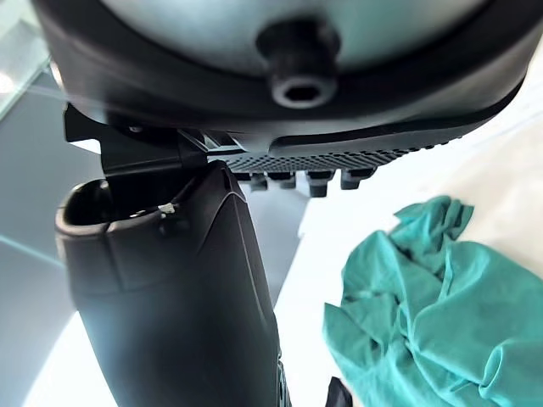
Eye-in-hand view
### From this vantage point, how far off is the spot at (240, 236)?
[1] 0.11m [2] 0.07m
2

### distance from camera to the spot at (356, 353)?
[1] 0.32m [2] 0.53m
1

### Report the depth value at the spot at (389, 253).
[1] 0.10m [2] 0.21m [3] 0.32m [4] 0.14m
3

### Which would the camera see as farther away: the spot at (211, 145) or the spot at (128, 245)?
[1] the spot at (211, 145) [2] the spot at (128, 245)
1

### Distance from camera: which is greater, the spot at (234, 27) or the spot at (375, 299)?
[1] the spot at (234, 27) [2] the spot at (375, 299)
2

